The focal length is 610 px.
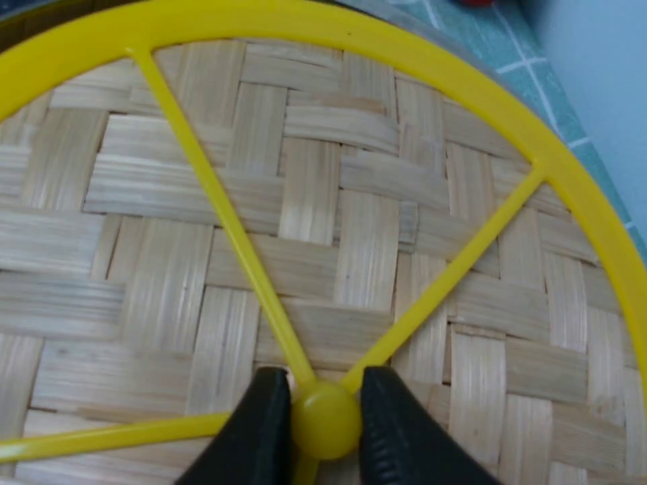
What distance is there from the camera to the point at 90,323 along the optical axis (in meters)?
0.107

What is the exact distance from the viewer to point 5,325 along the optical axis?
104 mm

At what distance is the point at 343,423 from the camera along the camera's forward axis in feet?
0.291

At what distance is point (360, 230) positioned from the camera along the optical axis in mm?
122

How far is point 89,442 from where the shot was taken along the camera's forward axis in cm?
9.7

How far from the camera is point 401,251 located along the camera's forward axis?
0.122 meters

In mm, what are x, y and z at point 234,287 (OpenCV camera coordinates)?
(-17, 8, 113)

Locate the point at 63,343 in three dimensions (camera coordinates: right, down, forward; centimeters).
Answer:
(-4.6, 1.8, 10.5)

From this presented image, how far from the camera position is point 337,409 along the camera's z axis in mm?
90

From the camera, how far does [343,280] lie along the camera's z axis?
0.389 ft

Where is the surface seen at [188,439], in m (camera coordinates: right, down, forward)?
(-0.022, 0.032, 0.099)

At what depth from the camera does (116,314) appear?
0.108 m
